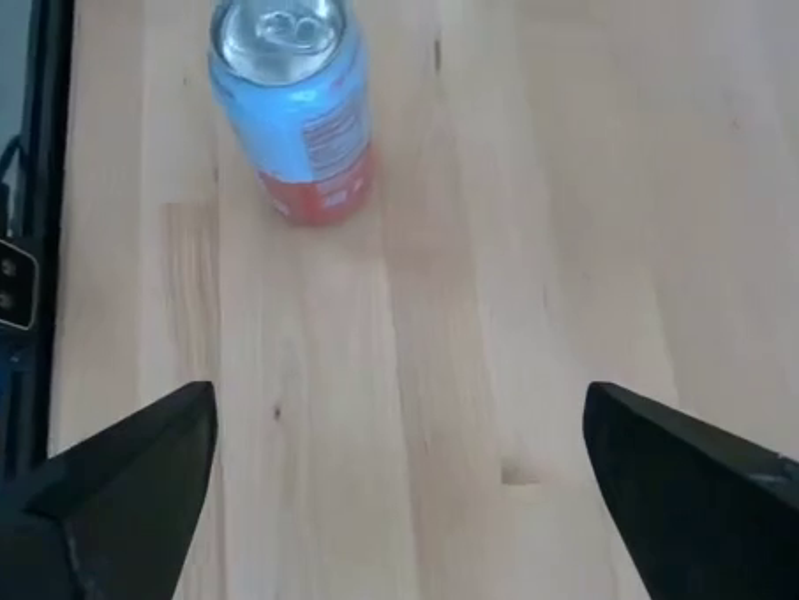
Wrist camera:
Euclidean distance, fingertips → the canned beverage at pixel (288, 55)?
Close to 16.2 centimetres.
